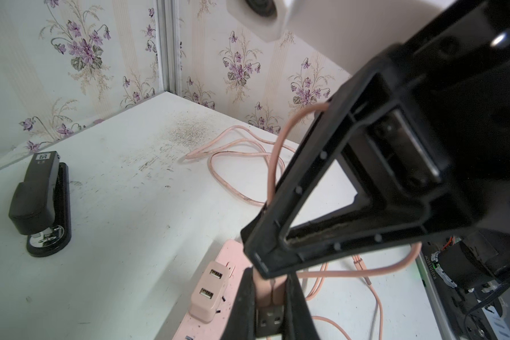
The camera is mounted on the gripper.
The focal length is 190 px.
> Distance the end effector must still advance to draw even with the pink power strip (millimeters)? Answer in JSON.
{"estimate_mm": 43}
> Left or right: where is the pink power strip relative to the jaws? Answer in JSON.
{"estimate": "left"}
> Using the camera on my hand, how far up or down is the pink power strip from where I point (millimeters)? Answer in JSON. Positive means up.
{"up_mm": -140}
